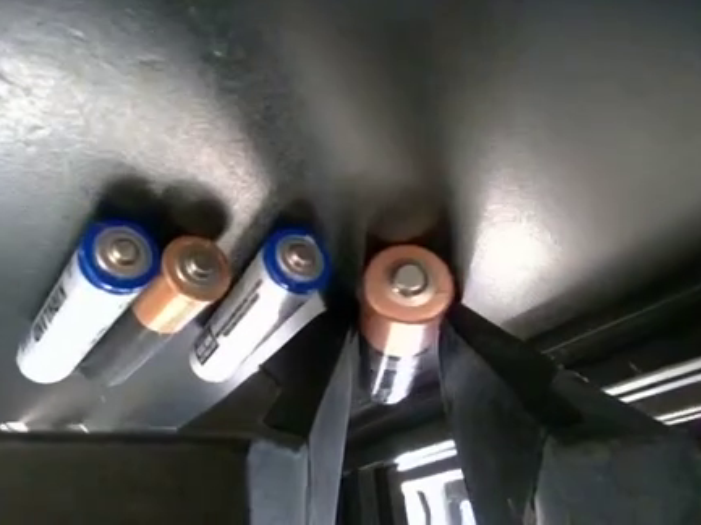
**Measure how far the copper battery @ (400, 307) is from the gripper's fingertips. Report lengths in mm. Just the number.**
23

